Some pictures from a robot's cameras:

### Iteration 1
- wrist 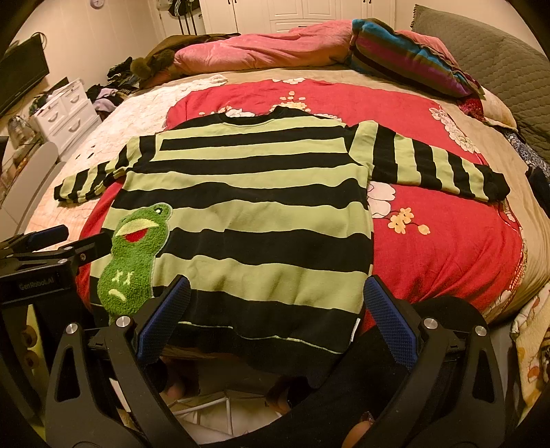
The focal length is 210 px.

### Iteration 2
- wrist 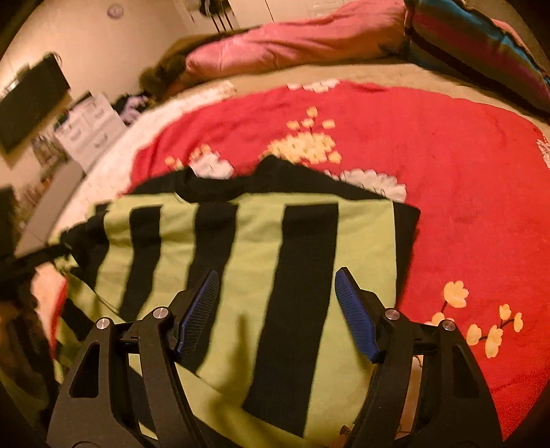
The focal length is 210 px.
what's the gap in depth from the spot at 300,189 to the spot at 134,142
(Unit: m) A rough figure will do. by 0.38 metres
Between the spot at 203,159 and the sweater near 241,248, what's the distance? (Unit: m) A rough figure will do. I get 0.19 metres.
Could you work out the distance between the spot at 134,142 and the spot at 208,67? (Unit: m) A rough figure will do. 0.43 metres or so.
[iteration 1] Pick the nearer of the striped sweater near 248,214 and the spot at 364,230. It's the spot at 364,230.
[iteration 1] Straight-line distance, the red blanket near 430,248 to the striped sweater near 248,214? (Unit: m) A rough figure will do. roughly 0.24 metres
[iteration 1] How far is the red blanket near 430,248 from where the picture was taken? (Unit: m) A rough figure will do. The camera is 0.21 metres from the red blanket near 430,248.
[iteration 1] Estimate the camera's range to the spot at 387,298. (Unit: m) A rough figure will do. 0.09 metres or so.
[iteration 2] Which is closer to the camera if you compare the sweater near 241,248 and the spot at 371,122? The nearer one is the sweater near 241,248.
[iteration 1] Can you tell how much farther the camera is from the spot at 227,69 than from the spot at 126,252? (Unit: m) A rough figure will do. Just about 0.54 metres.
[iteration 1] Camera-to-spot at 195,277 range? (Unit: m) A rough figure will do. Maybe 0.22 metres.
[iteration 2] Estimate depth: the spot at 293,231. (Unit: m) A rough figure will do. Estimated at 0.17 metres.
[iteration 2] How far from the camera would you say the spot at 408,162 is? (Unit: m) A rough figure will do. I'd say 0.19 metres.
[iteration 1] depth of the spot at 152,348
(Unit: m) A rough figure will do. The spot at 152,348 sits about 0.07 metres away.
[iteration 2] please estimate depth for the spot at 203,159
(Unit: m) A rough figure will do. It's roughly 0.30 metres from the lens.
